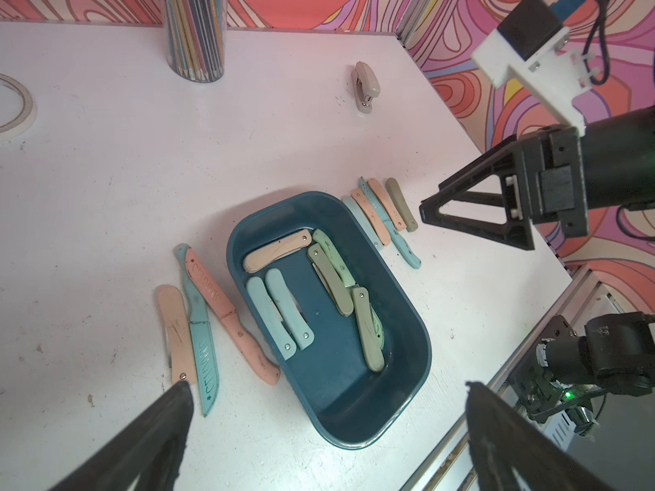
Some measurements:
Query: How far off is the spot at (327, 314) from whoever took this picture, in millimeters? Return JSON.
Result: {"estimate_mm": 347}
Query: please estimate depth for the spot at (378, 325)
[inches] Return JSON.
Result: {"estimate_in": 14.2}
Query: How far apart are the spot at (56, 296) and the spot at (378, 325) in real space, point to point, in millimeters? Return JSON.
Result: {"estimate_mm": 343}
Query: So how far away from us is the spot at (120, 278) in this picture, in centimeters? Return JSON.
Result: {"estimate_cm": 28.2}
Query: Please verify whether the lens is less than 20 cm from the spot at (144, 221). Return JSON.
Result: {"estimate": false}
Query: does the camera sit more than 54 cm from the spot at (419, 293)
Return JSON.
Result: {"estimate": false}
